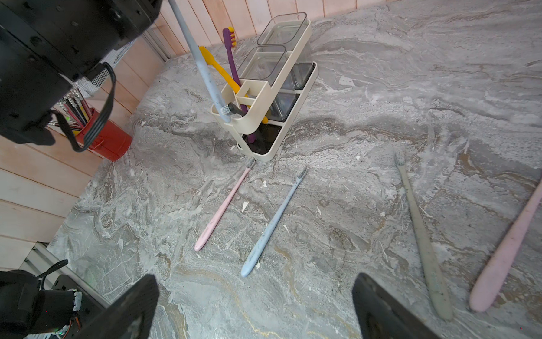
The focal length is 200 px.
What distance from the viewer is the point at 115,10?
15.2cm

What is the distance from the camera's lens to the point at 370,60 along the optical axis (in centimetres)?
41.3

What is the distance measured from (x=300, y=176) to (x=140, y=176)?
16.74 inches

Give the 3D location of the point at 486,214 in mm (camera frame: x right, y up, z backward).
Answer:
(244, -48, -249)

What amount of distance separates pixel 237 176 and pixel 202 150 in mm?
134

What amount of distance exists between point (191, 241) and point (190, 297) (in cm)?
8.5

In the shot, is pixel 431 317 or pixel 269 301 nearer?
pixel 431 317

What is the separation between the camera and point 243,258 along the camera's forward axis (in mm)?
318

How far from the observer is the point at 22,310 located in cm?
27.9

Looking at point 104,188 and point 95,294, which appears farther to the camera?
point 104,188

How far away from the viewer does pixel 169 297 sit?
32.8cm

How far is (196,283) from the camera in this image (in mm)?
324

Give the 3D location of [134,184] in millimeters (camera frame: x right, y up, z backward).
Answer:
(-356, -36, -503)

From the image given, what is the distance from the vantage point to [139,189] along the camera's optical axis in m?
0.487

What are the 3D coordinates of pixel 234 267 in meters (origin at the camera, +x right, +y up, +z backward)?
(-0.059, -0.145, -0.316)

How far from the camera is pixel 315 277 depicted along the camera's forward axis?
0.896 ft

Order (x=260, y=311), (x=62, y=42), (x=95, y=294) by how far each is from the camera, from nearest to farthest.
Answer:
(x=62, y=42)
(x=260, y=311)
(x=95, y=294)

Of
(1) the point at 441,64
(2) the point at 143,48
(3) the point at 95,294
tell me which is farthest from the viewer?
(2) the point at 143,48

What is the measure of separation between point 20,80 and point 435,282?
0.402m

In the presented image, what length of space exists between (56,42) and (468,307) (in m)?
0.423

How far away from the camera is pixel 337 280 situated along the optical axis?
0.264m

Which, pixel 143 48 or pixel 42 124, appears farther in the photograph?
pixel 143 48

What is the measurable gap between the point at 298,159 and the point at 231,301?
0.775 feet
